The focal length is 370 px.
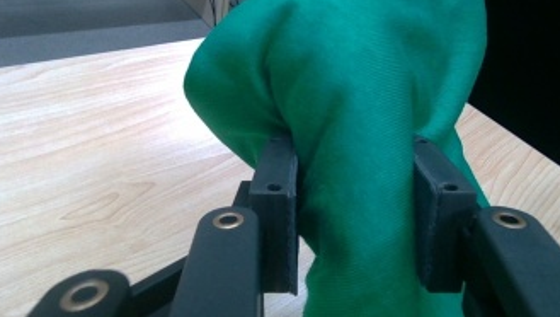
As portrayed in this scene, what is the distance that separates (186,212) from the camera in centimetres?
27.1

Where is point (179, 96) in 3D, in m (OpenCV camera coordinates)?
(-0.096, -0.060, 0.361)

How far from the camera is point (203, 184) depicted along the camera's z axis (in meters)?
0.291

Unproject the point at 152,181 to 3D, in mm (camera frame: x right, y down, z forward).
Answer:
(-95, 17, 285)

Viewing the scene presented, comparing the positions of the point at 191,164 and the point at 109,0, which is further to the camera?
the point at 109,0

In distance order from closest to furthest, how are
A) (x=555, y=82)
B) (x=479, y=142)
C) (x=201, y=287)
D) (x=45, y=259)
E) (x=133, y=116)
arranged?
(x=201, y=287)
(x=45, y=259)
(x=133, y=116)
(x=479, y=142)
(x=555, y=82)

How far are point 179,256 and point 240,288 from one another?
20.4 centimetres

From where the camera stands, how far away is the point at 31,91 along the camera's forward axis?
0.331m

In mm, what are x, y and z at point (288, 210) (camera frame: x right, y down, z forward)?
(2, 11, 77)

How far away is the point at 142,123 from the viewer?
0.326 m

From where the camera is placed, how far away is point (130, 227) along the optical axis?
25.6 centimetres

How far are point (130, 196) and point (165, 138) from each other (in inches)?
2.53

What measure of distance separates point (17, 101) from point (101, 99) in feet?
0.202

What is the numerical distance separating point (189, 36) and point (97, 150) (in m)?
1.377

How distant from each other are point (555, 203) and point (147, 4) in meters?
1.769

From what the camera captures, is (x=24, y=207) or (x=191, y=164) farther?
(x=191, y=164)

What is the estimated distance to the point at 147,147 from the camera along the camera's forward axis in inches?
12.14

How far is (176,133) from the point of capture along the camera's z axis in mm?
324

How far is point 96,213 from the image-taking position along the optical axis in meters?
0.258

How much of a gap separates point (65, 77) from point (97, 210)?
0.160 m

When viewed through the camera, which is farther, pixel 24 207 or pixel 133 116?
pixel 133 116

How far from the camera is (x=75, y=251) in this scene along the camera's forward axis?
238 millimetres

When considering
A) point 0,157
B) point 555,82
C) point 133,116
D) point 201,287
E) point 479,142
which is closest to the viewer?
point 201,287
